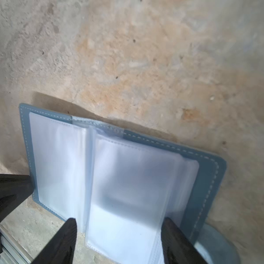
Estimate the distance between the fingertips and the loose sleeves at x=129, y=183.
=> About 1.1 in
